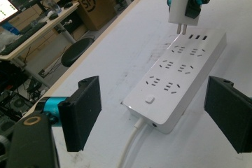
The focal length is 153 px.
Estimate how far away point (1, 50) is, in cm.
119.6
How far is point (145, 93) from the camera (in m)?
0.247
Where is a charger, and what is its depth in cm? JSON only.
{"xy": [180, 11], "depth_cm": 22.5}
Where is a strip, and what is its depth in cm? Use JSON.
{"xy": [176, 74], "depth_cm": 24.8}
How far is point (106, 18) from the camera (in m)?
2.522
